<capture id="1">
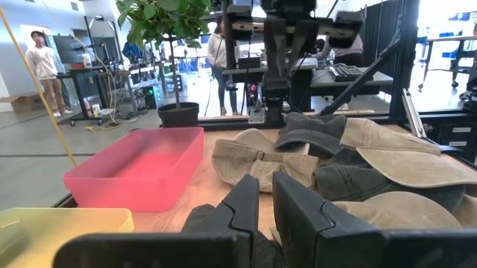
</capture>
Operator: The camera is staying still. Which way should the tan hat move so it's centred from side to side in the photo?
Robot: left
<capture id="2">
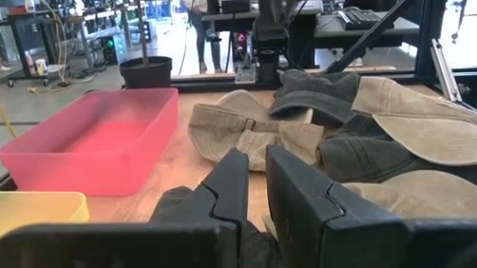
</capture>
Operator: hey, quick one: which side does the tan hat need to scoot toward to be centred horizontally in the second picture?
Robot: left
